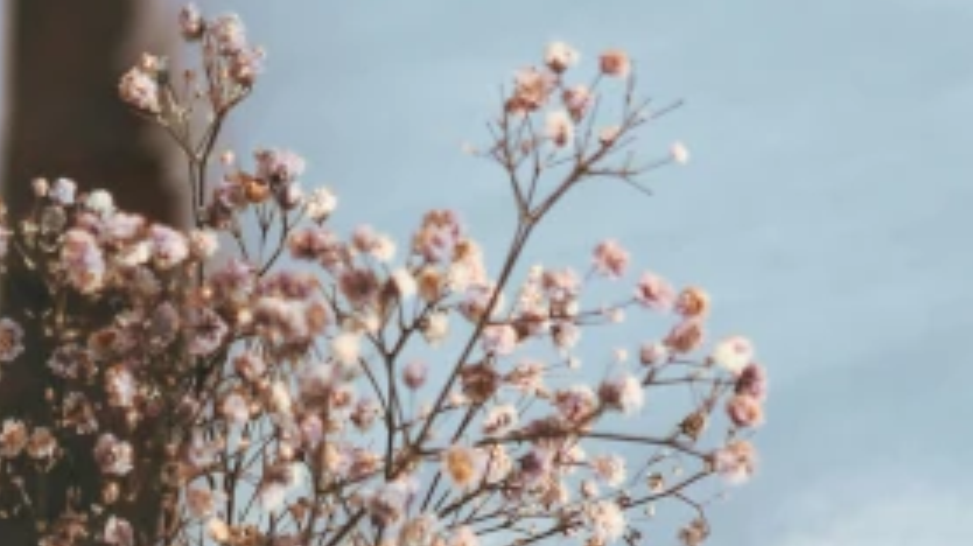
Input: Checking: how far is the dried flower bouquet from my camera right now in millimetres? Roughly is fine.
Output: 961 millimetres
